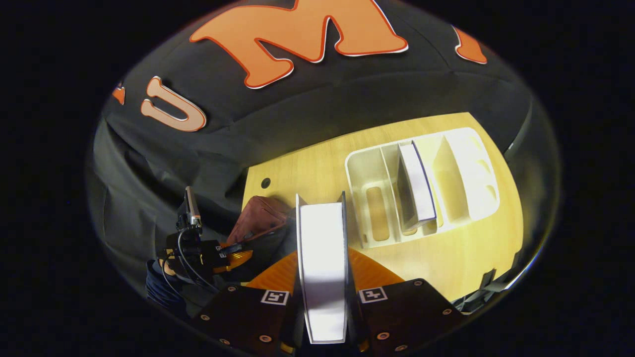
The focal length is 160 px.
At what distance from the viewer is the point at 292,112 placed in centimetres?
40.7

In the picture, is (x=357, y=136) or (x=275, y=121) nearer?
(x=275, y=121)

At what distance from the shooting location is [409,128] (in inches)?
19.81

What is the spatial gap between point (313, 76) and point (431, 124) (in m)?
0.49

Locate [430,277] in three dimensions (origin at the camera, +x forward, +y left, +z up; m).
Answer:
(0.277, -0.305, -0.294)

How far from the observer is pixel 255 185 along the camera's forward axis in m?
0.72

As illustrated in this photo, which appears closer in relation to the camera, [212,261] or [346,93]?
[212,261]

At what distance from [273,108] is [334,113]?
0.594 feet

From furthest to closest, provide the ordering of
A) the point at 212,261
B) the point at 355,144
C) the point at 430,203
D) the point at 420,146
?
the point at 355,144 > the point at 420,146 > the point at 212,261 > the point at 430,203

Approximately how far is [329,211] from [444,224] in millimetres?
415

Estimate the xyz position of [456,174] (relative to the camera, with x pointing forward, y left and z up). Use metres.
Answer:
(0.262, -0.310, 0.022)

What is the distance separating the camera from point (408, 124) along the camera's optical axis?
0.51m

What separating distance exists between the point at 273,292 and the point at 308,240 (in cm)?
5.4

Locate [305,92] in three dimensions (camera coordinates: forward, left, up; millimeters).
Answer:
(332, 33, 249)

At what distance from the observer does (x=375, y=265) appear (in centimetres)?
10.1

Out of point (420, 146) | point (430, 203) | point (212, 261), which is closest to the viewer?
point (430, 203)

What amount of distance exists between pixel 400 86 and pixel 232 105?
0.45 metres

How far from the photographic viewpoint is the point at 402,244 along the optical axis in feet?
1.20

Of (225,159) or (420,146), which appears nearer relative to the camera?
(420,146)

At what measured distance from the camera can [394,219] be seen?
1.333 feet

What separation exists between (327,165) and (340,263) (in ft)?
1.67

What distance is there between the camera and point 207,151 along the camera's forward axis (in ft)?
1.90

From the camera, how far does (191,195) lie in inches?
8.14
